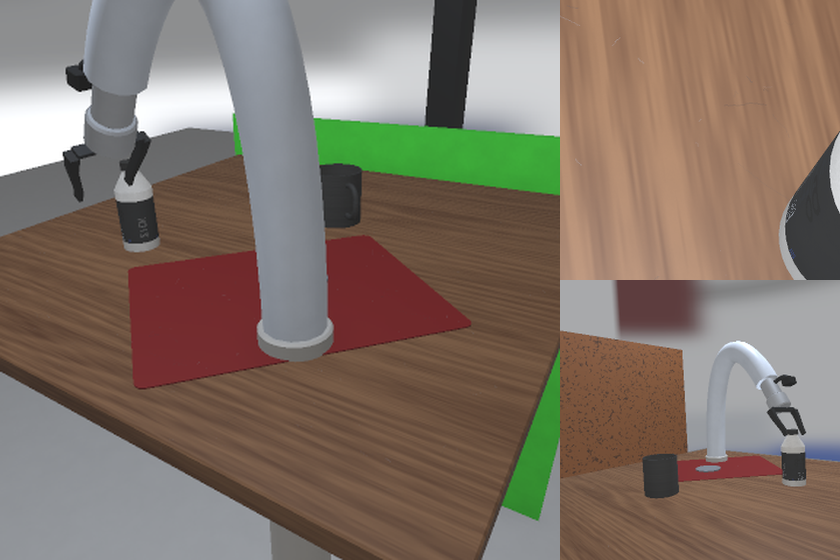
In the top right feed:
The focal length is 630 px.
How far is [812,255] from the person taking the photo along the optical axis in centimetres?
23.3

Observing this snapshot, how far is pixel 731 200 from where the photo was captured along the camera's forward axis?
0.927ft

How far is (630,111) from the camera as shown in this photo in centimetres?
29.5

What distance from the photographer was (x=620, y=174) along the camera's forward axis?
0.284 meters

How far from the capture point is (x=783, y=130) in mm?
297

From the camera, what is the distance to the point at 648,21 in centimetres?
31.4
